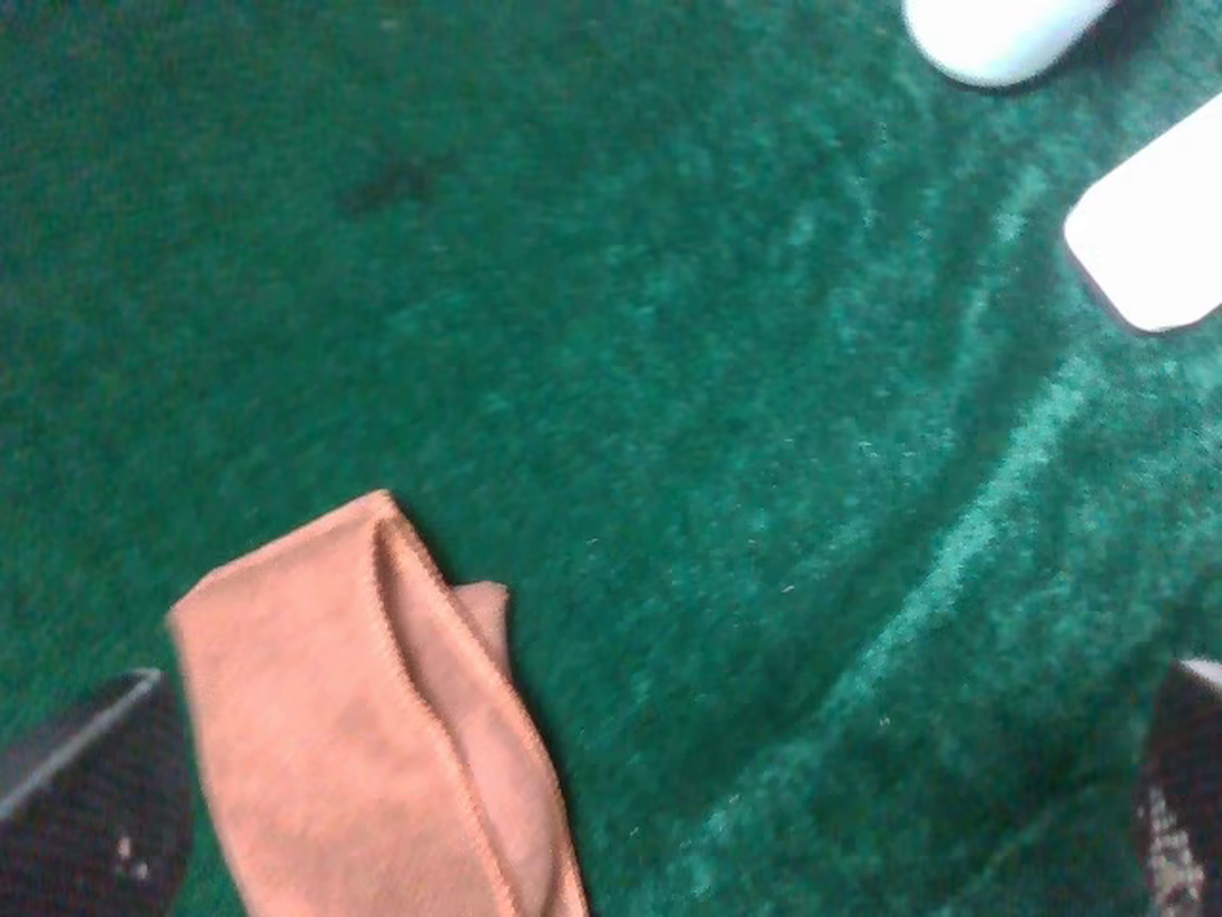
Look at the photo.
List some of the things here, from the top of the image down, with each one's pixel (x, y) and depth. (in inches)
1. white rectangular object: [1148, 234]; 17.3 in
2. orange folded cloth: [367, 746]; 14.0 in

